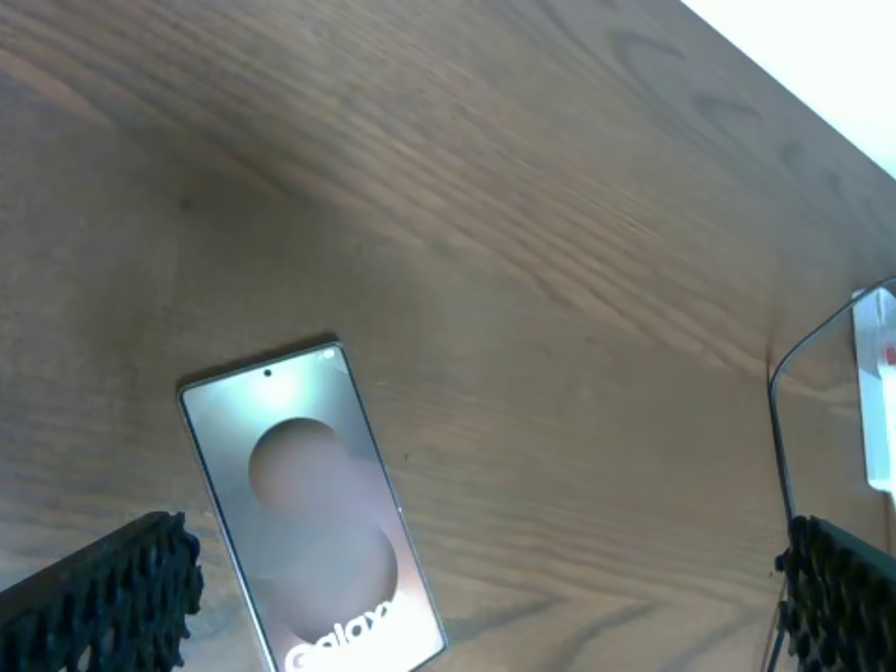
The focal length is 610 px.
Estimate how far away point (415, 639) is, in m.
0.293
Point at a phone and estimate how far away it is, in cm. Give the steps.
Location: (308, 512)
Edge pixels: (230, 552), (392, 494)
Apparent size = sqrt((392 - 230)^2 + (552 - 494)^2) = 172 px
Actual size ≈ 7.6 cm
Depth = focal length * actual size / apparent size = 610 * 7.6 / 172 = 27.0 cm
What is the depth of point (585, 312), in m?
0.414
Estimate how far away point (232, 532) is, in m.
0.261
